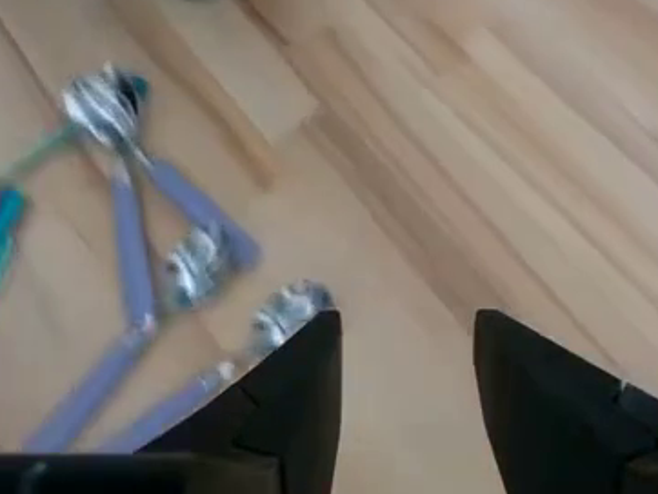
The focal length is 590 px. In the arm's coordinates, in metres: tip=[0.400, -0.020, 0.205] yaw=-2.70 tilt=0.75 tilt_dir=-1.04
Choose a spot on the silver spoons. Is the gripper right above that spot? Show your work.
Silver spoons: at (177, 271)
Going straight down, the gripper lands at: (419, 422)
Error right in the picture ≈ -0.133 m
Error up in the picture ≈ 0.081 m
Picture right, in the arm's axes = (cos(yaw), sin(yaw)) = (cos(-2.70), sin(-2.70)) = (-0.904, -0.427)
Picture up, in the arm's axes = (-sin(yaw), cos(yaw)) = (0.427, -0.904)
Move = error right × picture right + error up × picture up = -0.133 × (-0.904, -0.427) + 0.081 × (0.427, -0.904) = (0.155, -0.016) m
Target = tip + move = (0.400, -0.020) + (0.155, -0.016) = (0.555, -0.036) m
Distance to move = √(0.155² + (-0.016)²) = 0.156 m
Lined up (within 0.02 m)? 0.156 ≥ 0.02, so no
